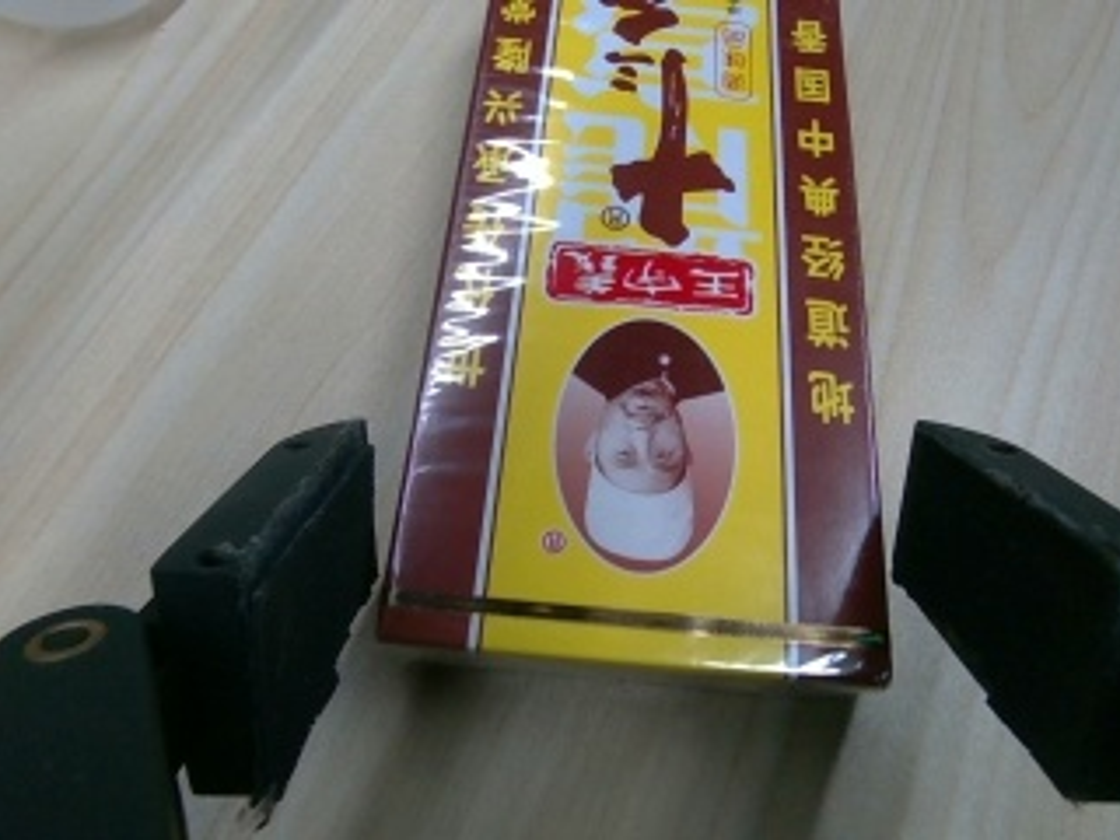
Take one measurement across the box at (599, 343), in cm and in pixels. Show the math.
Real size ≈ 6.2 cm
Edge pixels: (428, 343), (866, 343)
Size in pixels = 866 - 428 = 438 px
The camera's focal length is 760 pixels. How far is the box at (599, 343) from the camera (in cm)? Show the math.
Distance from the camera = focal length × real size / size in pixels = 760 × 6.2 / 438 = 10.8 cm
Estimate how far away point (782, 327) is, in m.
0.11
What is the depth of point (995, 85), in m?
0.15
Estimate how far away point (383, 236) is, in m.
0.13
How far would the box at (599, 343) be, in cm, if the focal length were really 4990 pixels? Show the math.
Distance from the camera = focal length × real size / size in pixels = 4990 × 6.2 / 438 = 70.6 cm
